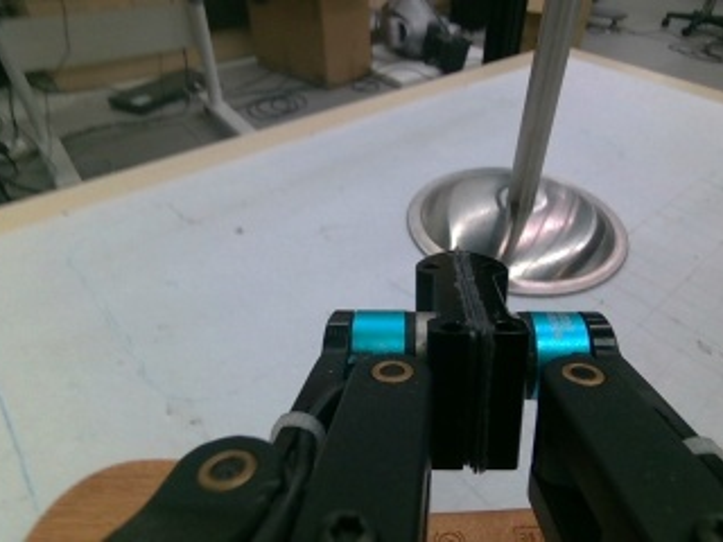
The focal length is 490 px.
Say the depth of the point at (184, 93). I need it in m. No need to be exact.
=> 2.13 m
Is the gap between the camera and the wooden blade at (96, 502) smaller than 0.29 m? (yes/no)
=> Yes
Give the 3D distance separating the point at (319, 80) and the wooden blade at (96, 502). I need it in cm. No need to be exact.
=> 229 cm
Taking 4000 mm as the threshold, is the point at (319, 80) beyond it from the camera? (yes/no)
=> No
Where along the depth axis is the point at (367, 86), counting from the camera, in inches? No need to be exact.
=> 90 in
